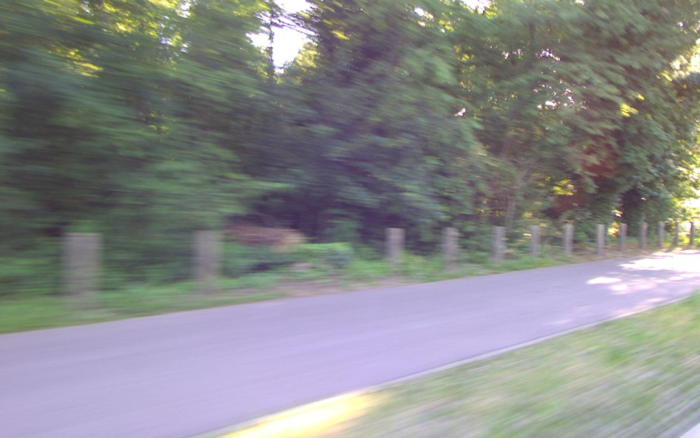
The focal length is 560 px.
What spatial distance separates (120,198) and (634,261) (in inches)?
485

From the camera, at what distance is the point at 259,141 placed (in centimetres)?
1495

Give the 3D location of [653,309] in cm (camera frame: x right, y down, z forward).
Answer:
(423, 121, 802)

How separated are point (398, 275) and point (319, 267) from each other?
1.48 metres

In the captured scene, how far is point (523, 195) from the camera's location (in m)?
16.6

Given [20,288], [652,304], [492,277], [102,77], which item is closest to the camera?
[20,288]

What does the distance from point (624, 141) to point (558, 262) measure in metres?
6.22

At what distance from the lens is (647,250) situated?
17393 millimetres

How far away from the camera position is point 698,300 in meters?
9.01

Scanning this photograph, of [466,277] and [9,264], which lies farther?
[466,277]

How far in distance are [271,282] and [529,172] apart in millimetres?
9570

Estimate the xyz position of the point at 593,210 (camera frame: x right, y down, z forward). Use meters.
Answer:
(7.80, -0.27, 18.25)

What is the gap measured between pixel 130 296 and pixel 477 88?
10099 mm

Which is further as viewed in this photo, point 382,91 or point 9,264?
point 382,91

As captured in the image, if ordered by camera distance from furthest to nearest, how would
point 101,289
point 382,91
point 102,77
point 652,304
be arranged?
point 382,91
point 102,77
point 652,304
point 101,289

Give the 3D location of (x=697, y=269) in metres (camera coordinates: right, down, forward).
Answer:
(8.01, 1.11, 13.27)

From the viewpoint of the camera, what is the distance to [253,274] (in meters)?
8.88

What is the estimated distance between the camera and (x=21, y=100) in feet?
30.2

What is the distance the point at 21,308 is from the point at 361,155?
7365mm

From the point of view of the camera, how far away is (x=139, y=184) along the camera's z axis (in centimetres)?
816

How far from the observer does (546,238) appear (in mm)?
15564

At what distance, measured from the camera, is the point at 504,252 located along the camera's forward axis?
13.7 m
